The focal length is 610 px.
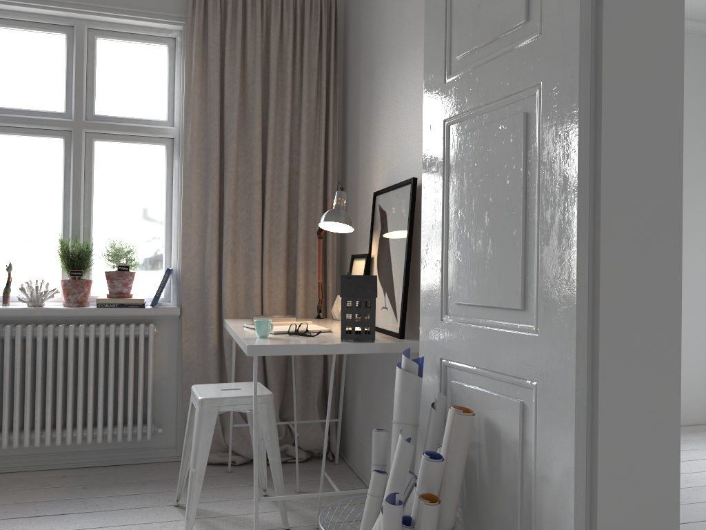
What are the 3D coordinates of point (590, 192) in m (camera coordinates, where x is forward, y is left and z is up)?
(1.38, -0.54, 0.16)

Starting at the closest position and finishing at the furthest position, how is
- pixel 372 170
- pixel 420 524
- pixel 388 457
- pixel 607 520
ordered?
pixel 607 520, pixel 420 524, pixel 388 457, pixel 372 170

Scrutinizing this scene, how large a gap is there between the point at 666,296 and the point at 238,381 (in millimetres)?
2329

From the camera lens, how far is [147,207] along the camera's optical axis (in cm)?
338

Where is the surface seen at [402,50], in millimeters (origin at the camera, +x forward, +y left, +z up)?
(2609, -213, 907)

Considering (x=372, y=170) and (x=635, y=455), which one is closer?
(x=635, y=455)

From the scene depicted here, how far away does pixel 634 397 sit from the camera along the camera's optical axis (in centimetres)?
139

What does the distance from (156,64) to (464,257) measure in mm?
2434

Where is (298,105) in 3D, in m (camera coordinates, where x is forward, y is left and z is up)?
(3.43, 0.30, 0.88)

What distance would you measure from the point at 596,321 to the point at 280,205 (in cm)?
223

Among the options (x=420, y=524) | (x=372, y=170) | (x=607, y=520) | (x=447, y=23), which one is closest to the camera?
(x=607, y=520)

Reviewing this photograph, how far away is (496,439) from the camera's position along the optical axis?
1593 millimetres

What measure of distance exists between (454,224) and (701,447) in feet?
9.50

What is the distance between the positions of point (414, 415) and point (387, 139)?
1.41 meters

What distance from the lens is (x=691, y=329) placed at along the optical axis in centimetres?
425

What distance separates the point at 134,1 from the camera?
3237mm

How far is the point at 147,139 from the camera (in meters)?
3.36

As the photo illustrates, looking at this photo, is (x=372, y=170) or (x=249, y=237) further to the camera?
(x=249, y=237)

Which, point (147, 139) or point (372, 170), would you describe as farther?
point (147, 139)

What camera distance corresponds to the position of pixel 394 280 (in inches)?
96.1

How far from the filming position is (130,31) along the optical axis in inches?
131

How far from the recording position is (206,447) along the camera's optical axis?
235cm

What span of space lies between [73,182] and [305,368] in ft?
5.18
